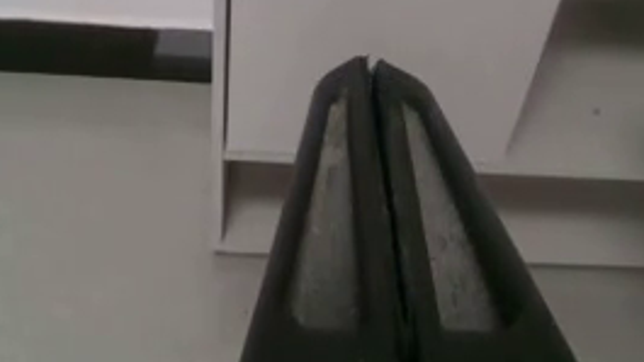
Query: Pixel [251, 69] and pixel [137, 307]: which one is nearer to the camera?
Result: pixel [251, 69]
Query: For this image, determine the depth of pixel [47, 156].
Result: around 842 mm
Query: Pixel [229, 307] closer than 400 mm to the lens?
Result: no
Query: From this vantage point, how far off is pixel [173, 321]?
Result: around 732 mm
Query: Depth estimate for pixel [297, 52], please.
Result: around 609 mm
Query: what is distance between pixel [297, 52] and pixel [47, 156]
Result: around 367 mm
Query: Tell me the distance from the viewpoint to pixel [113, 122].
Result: around 883 mm
